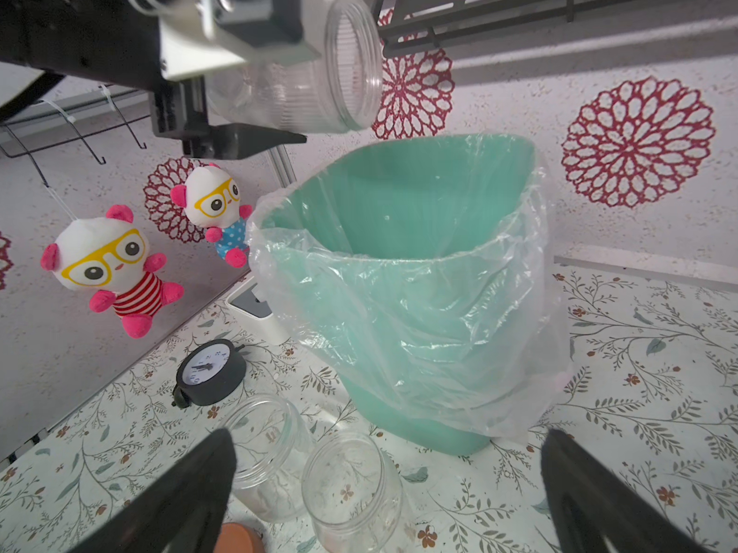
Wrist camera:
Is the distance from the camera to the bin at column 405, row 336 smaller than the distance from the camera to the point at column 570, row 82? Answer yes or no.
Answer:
Yes.
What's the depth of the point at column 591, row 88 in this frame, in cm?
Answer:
Approx. 41.3 centimeters.
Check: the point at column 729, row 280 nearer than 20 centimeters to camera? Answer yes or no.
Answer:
No.
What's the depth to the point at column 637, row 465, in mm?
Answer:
Approx. 290 millimeters.
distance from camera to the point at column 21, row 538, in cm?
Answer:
Approx. 40.7 centimeters.
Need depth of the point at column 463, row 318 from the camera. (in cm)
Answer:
Approx. 18.1 centimeters.
